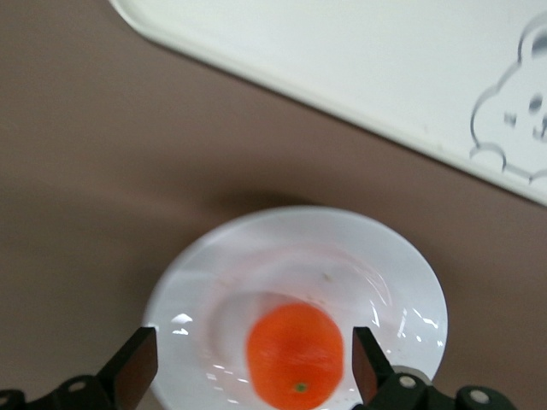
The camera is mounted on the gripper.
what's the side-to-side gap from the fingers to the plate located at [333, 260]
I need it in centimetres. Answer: Right: 5.3 centimetres
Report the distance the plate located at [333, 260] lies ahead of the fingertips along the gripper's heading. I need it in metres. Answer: 0.083 metres
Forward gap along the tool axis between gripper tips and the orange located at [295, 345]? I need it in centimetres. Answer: 6.3 centimetres
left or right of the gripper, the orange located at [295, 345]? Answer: Right
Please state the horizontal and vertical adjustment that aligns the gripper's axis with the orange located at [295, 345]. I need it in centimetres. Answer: Right: 2.4 centimetres / down: 3.9 centimetres
